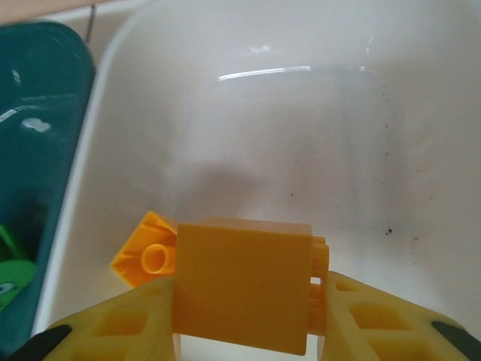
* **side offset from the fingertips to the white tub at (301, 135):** 33 mm right
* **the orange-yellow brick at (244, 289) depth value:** 79 mm
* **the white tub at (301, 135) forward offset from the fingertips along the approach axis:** 101 mm
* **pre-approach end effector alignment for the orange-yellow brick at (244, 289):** 1 mm left, 12 mm up
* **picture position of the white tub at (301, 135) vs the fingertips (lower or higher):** higher
